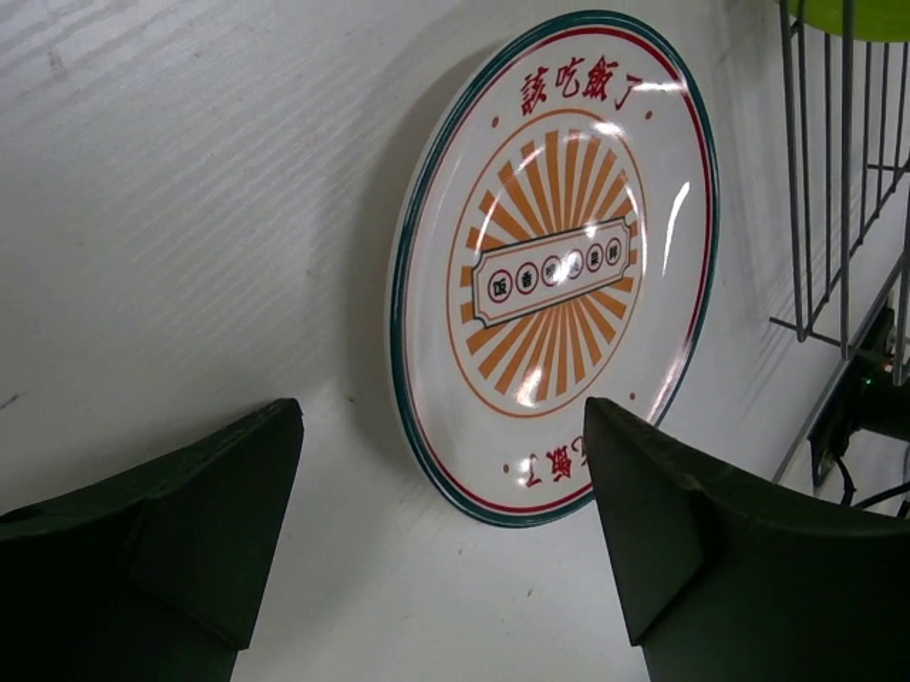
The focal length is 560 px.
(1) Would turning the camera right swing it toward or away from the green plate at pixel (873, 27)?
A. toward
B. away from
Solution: A.
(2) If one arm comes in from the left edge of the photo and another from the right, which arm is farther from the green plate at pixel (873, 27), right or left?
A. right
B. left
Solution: B.
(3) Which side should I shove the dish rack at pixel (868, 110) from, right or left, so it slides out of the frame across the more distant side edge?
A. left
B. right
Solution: B.
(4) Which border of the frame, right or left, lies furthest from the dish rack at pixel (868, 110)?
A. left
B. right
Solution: A.
